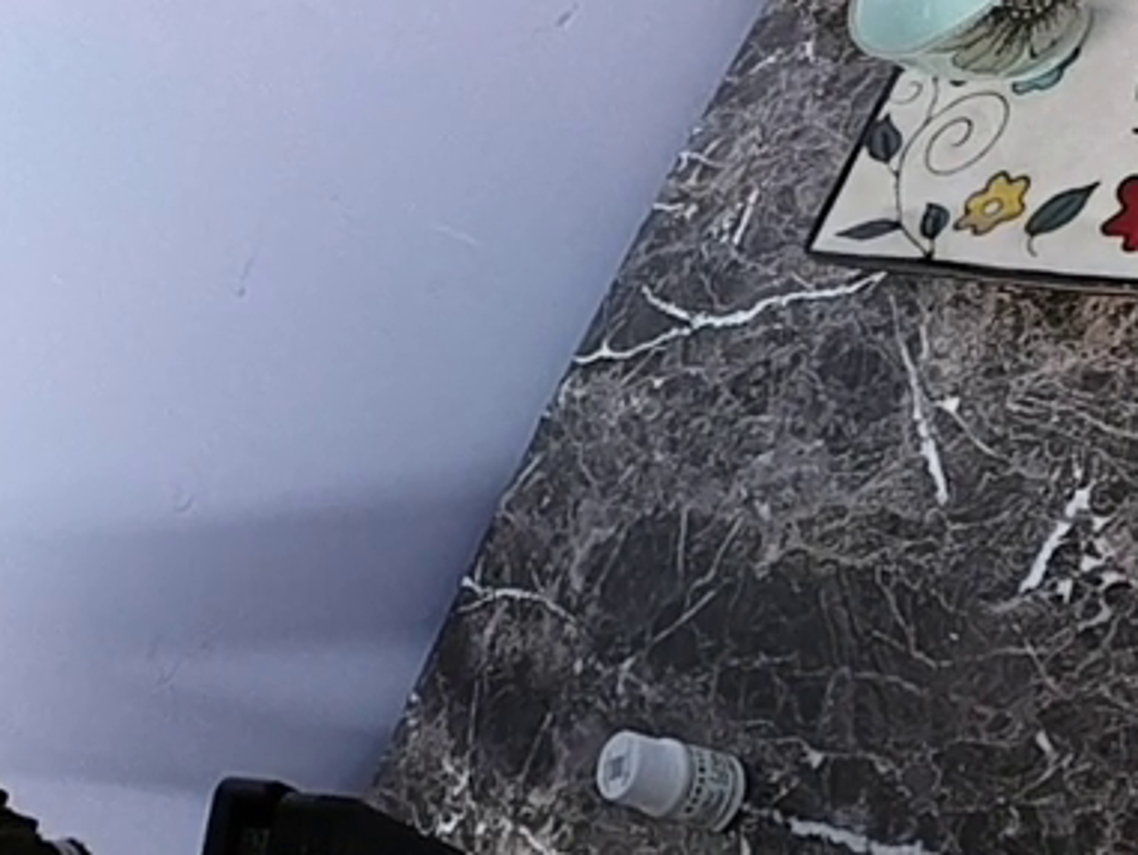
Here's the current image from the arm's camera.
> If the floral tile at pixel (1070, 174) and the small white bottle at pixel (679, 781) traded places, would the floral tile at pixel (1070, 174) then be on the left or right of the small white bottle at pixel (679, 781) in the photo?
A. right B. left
B
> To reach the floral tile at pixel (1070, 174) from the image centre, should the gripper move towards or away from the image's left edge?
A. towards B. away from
B
